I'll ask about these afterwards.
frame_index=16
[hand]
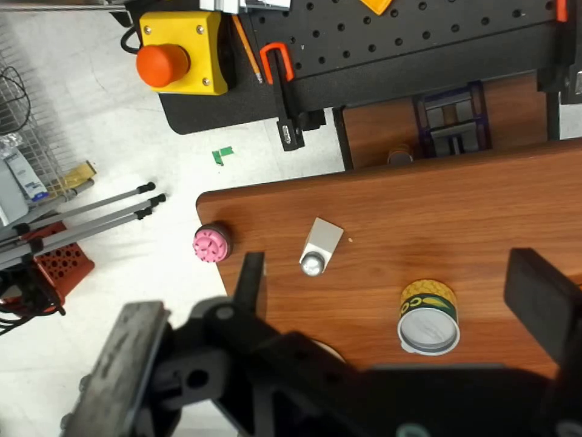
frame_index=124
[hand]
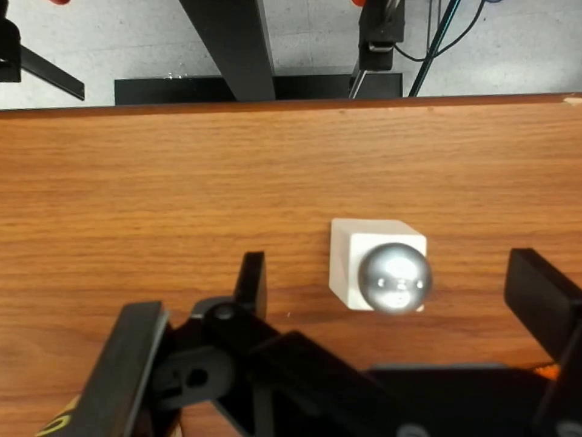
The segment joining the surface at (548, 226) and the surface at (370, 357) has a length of 115 millimeters.
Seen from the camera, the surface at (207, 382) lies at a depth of 116 millimeters.
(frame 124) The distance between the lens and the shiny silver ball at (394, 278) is 172 millimeters.
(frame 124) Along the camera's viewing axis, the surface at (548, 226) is 227 millimeters out.
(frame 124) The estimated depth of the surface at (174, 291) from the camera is 232 millimeters.
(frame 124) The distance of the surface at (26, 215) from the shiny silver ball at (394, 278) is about 187 millimeters.
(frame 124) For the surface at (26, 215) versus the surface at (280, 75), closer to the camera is the surface at (26, 215).
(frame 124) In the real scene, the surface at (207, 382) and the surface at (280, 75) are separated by 900 millimeters, point to point.
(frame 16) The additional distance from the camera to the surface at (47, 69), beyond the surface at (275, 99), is 979 millimeters.
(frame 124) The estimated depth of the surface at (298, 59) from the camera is 945 millimeters.
